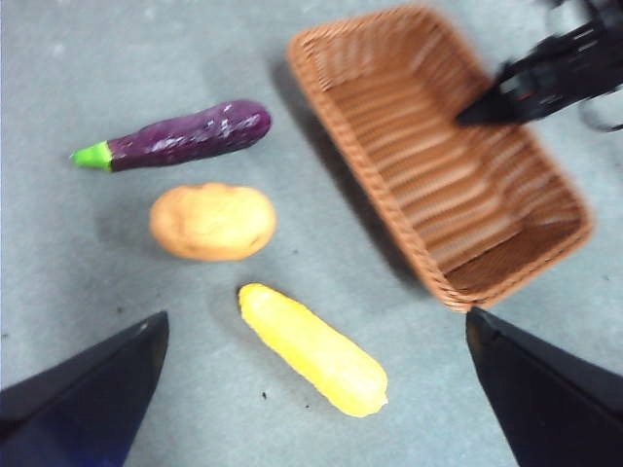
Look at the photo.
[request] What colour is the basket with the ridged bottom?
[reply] The basket is brown.
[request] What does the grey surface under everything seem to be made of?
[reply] It looks like concrete.
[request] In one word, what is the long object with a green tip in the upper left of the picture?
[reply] Eggplant
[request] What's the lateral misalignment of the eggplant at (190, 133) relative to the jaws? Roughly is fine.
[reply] left by 11 centimeters
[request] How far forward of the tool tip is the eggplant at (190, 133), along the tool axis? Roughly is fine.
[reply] about 27 centimeters
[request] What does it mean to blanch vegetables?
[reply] Boil briefly, then cool in ice water
